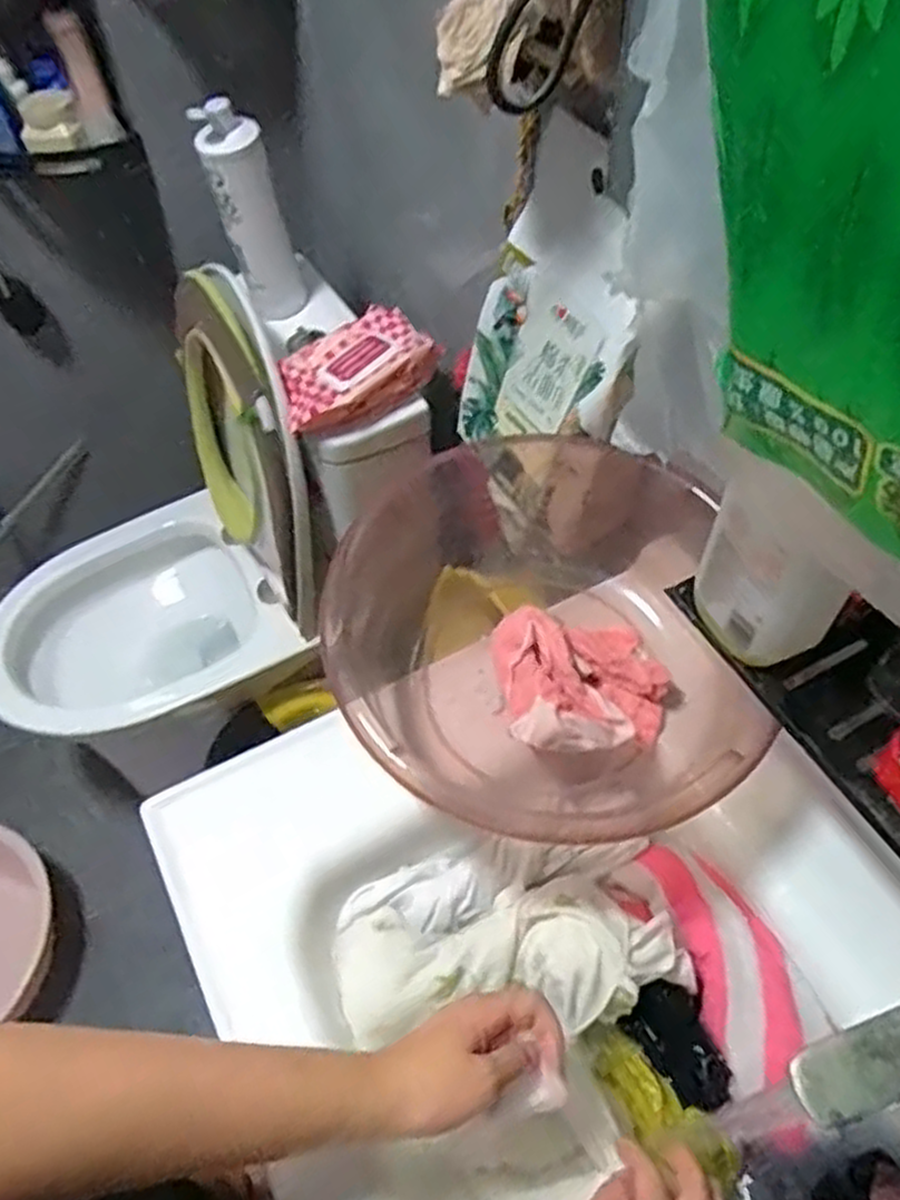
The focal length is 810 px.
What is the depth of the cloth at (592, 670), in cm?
65.3
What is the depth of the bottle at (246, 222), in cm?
101.8
